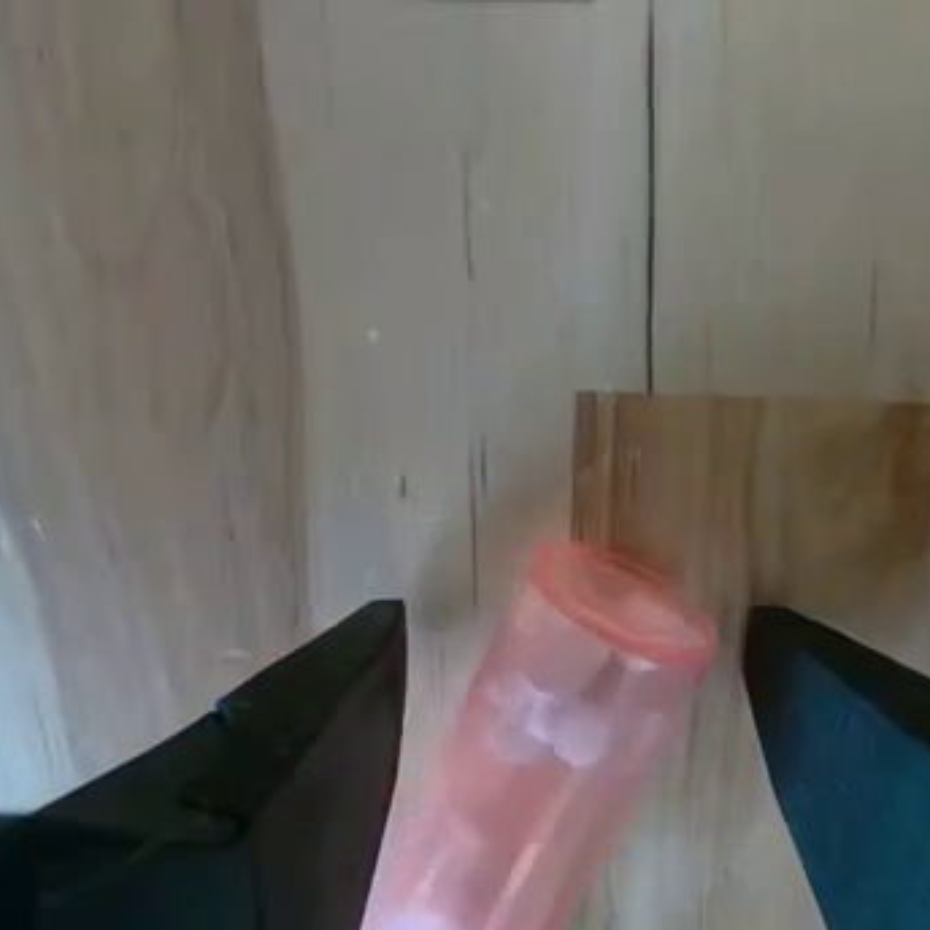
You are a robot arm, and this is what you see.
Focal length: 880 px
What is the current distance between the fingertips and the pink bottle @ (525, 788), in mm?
Measured at the fingertips, my distance to the pink bottle @ (525, 788) is 21 mm.
